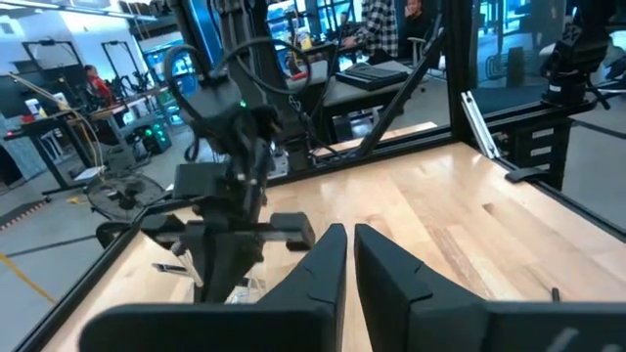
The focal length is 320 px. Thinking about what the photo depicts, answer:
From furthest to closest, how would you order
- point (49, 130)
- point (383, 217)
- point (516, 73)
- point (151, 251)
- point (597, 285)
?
point (49, 130), point (516, 73), point (151, 251), point (383, 217), point (597, 285)

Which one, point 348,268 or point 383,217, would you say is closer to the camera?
point 348,268

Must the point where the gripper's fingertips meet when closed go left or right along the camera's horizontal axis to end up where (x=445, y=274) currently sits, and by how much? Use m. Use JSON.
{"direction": "right", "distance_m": 0.142}

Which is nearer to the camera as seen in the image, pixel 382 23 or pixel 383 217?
pixel 383 217

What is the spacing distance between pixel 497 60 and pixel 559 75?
1633 millimetres

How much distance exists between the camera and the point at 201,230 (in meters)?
0.318

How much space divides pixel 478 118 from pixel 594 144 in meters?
2.228

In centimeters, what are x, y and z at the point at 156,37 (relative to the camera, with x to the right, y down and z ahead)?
(-238.9, -212.3, 470.7)

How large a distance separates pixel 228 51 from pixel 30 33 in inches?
209.42

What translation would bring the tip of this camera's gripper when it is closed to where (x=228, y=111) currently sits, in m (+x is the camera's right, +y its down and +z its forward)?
(-0.095, -0.085, 0.198)

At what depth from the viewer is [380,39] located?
3.072 metres

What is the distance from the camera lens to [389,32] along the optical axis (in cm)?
302.9

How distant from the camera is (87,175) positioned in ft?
11.970

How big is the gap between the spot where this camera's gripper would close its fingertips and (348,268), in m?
0.326

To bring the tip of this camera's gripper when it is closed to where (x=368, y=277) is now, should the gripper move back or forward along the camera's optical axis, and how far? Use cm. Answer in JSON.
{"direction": "back", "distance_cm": 2.4}

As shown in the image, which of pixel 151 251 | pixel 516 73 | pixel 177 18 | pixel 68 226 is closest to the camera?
pixel 151 251

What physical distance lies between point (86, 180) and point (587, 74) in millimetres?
4347

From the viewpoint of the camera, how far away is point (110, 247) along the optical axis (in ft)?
1.977

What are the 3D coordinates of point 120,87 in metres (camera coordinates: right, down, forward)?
(-2.855, -1.347, 4.607)

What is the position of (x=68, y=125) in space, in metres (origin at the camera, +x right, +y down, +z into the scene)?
(-3.060, -0.667, 3.892)

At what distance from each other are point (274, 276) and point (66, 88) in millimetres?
5008

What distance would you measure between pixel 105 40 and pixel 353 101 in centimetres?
494.9

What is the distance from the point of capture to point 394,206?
1.719ft

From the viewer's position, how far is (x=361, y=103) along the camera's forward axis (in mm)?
1069

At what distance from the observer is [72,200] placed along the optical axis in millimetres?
3789

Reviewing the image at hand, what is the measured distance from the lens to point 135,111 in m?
4.677
